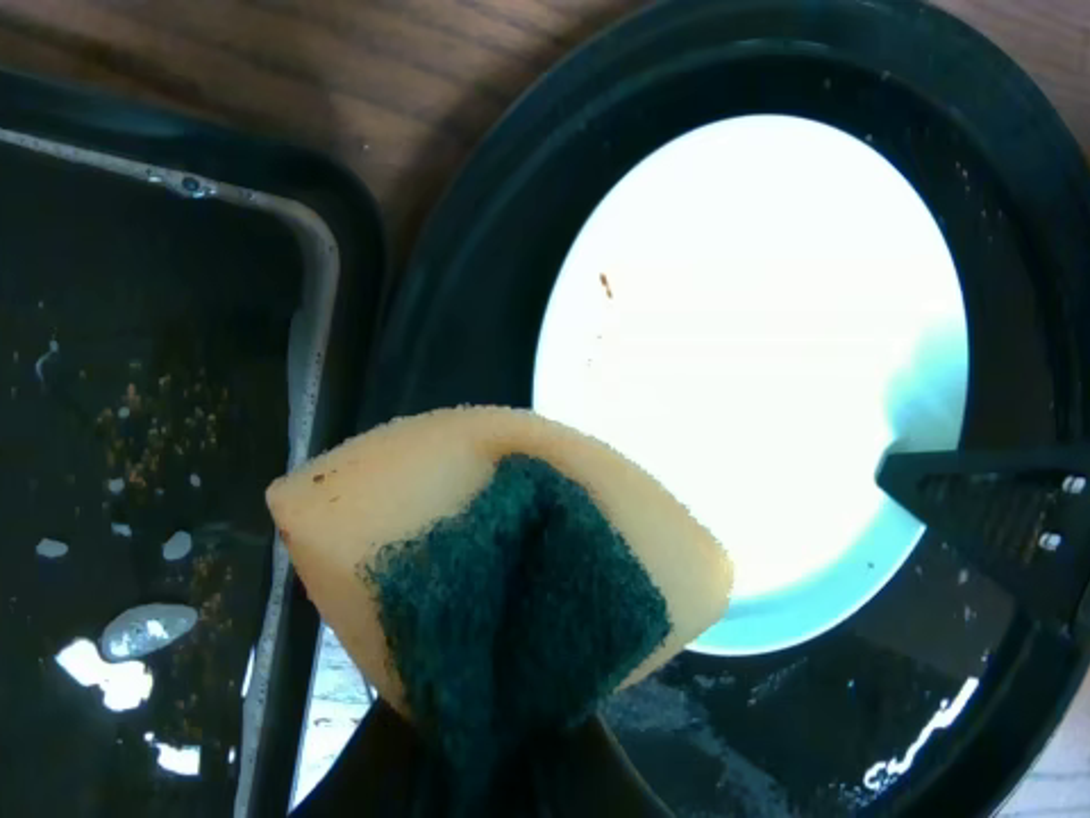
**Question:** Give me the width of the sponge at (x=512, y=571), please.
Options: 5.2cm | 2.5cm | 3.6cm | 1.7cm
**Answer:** 3.6cm

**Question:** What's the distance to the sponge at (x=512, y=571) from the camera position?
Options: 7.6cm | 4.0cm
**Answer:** 7.6cm

